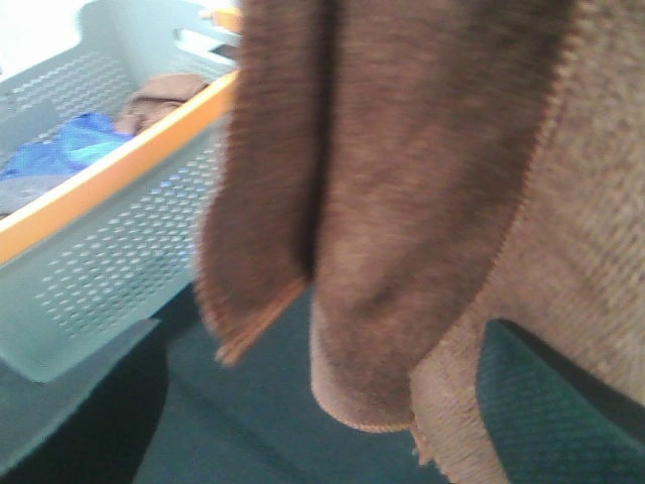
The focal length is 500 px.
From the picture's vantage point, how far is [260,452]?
38.9cm

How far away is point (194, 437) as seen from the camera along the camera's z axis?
0.399 m

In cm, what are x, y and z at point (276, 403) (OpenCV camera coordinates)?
(-3.8, 14.6, 41.3)

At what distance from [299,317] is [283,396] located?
0.246 ft

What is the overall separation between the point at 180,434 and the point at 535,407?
367 millimetres

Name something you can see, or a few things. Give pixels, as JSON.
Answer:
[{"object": "towel", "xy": [403, 202]}]

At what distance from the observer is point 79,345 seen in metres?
0.421

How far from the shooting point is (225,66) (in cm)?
55.1

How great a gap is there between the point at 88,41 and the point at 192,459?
457 mm

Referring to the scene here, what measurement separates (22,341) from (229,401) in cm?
16.2

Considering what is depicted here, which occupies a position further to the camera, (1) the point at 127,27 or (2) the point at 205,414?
(1) the point at 127,27

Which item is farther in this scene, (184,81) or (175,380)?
(184,81)

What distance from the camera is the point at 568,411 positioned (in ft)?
0.278

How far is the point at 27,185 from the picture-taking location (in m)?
0.499

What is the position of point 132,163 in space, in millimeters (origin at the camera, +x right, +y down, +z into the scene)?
(-141, -45, 376)

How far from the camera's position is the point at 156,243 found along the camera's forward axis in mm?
434

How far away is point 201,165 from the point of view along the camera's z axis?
0.435 meters
